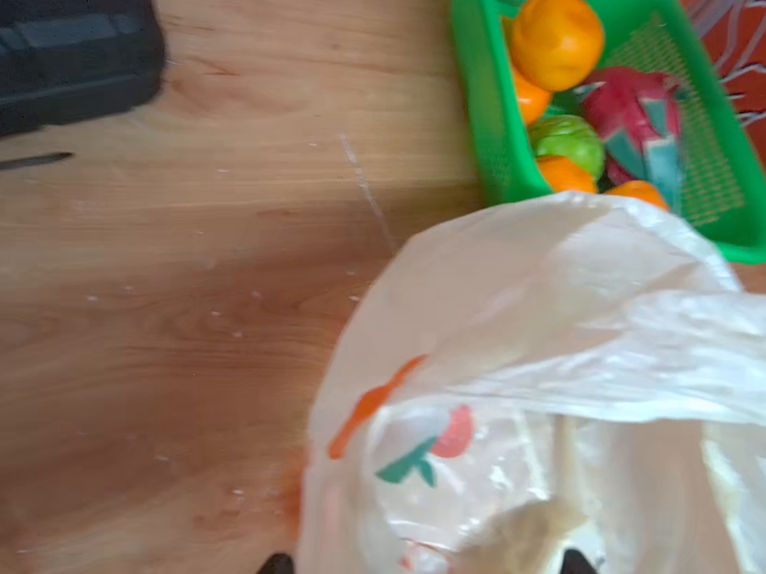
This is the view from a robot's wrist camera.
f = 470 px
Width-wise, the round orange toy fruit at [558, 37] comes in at 7.6 cm.
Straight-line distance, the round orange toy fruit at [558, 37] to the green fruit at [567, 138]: 7.4 cm.
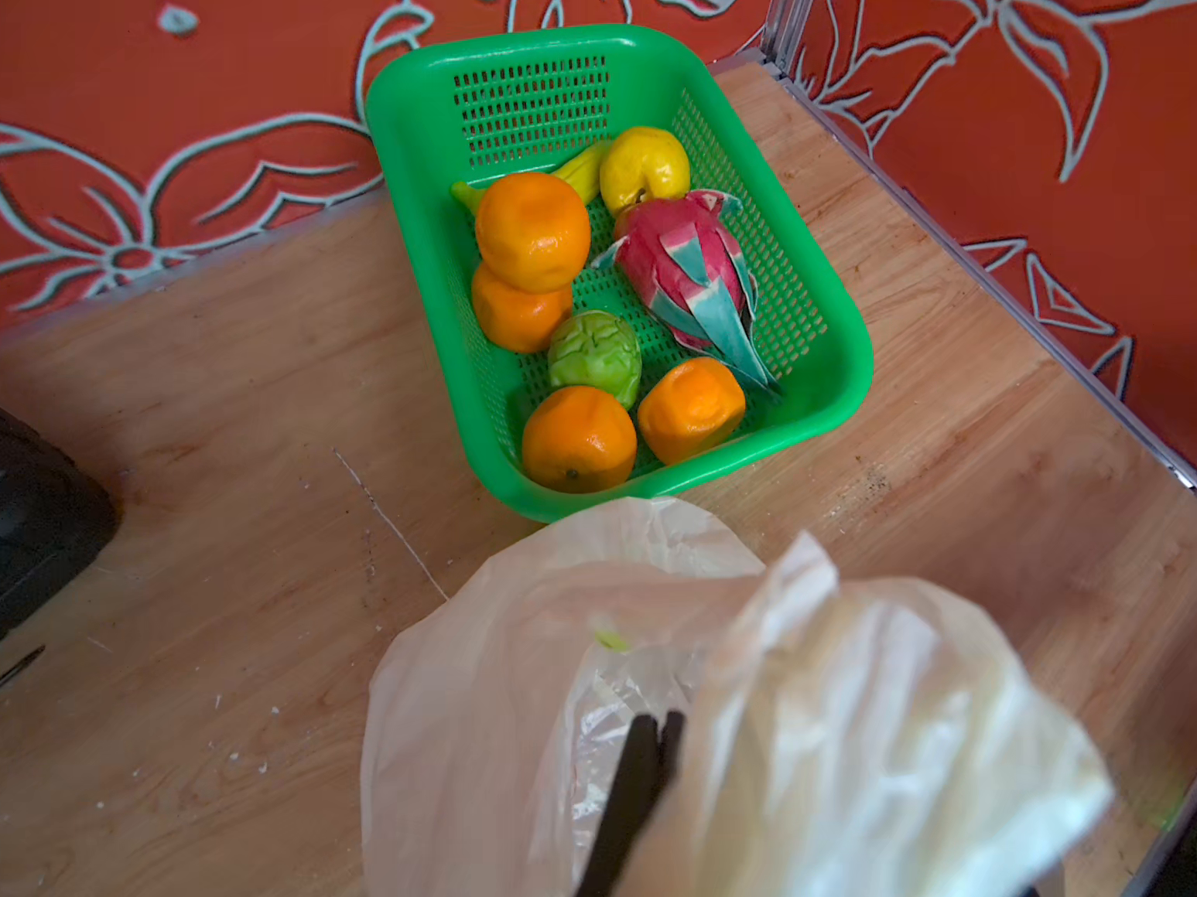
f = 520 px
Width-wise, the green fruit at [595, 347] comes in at 6.3 cm.
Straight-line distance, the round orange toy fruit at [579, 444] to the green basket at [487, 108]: 30.6 cm.
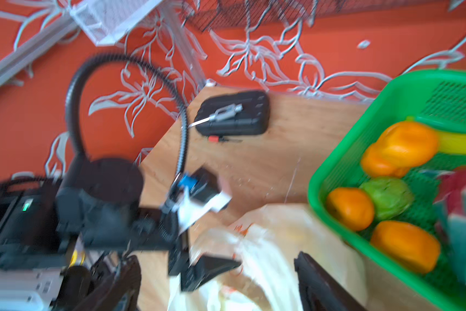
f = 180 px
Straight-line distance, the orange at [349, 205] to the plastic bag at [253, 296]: 24.0 cm.
